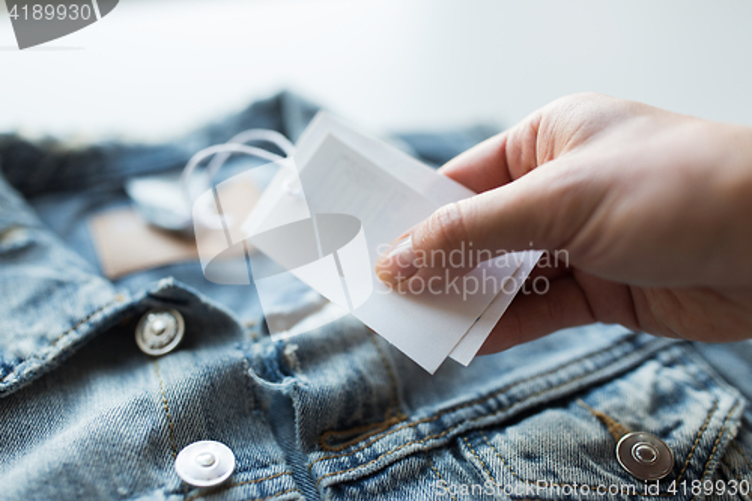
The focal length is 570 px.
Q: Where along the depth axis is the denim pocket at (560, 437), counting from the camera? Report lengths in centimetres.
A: 15
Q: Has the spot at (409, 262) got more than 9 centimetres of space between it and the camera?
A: Yep.
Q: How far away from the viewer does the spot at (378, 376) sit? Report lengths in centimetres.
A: 16
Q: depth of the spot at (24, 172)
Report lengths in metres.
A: 0.20
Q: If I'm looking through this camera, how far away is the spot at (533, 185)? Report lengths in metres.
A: 0.13
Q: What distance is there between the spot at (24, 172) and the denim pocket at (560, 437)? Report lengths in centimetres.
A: 20
